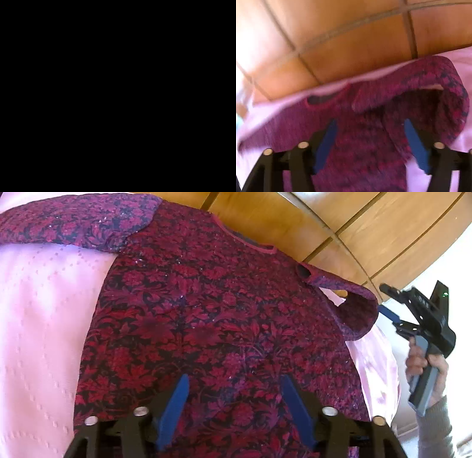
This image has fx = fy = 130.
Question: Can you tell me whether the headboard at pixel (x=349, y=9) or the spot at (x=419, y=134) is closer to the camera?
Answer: The spot at (x=419, y=134).

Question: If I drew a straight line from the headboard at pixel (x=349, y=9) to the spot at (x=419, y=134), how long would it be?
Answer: Approximately 32.5 cm.

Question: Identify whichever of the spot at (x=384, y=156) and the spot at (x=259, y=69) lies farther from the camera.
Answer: The spot at (x=259, y=69).

